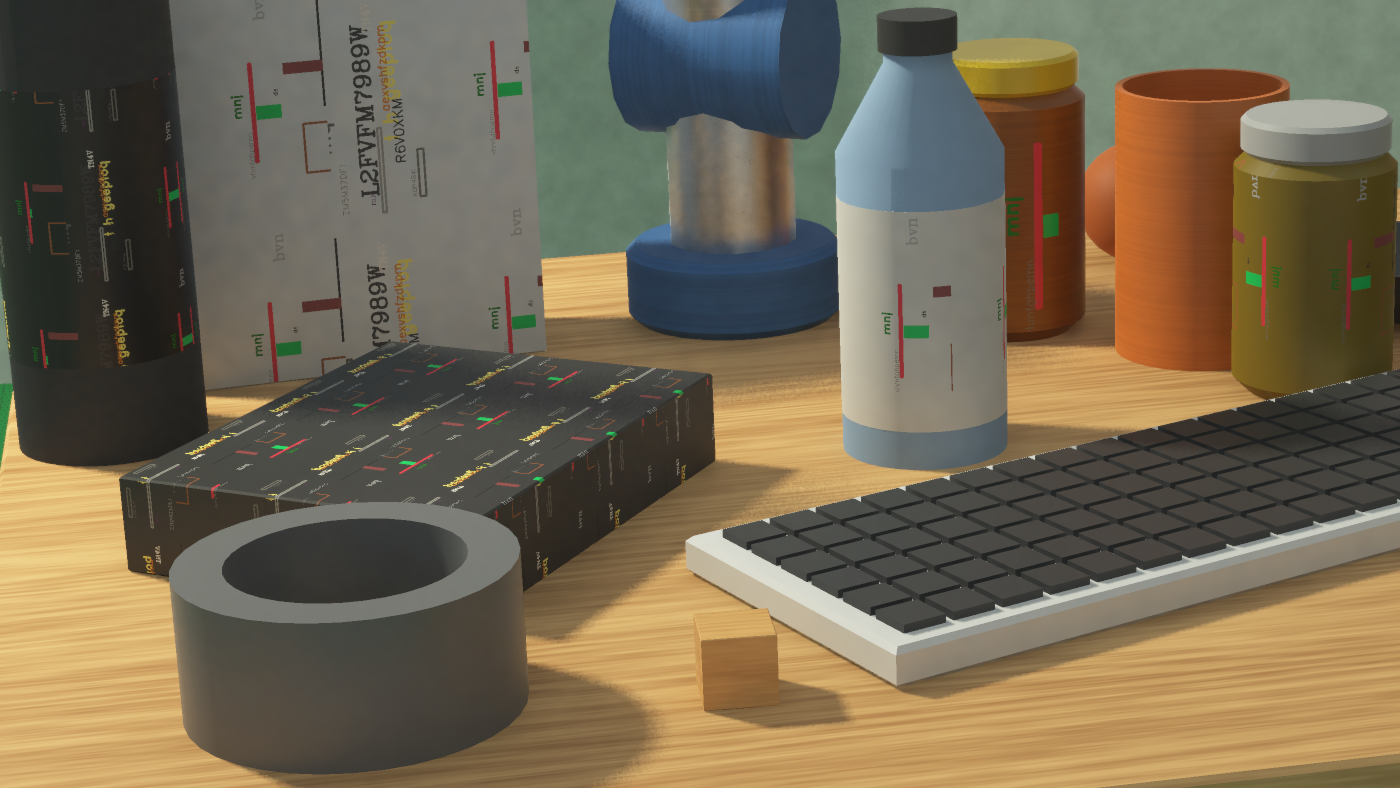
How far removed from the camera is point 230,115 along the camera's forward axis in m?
1.247

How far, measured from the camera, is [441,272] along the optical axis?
4.234 feet

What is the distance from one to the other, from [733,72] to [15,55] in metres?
0.312

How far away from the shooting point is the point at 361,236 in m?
1.276

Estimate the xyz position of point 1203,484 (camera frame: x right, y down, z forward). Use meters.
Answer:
(0.177, 0.032, 1.057)

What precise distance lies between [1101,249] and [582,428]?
1.351 feet

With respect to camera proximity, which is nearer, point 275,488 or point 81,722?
point 81,722

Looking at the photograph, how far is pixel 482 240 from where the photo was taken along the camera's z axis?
50.85 inches

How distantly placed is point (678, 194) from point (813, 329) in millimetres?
85

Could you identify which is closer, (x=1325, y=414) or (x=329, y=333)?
(x=1325, y=414)

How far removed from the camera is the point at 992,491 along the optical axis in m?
1.059

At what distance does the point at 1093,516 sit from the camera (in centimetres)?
102.9

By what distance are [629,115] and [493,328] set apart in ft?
0.372

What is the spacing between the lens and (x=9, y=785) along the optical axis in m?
0.892

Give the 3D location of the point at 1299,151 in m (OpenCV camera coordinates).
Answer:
(0.233, -0.094, 1.163)

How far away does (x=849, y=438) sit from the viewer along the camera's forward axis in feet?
3.791
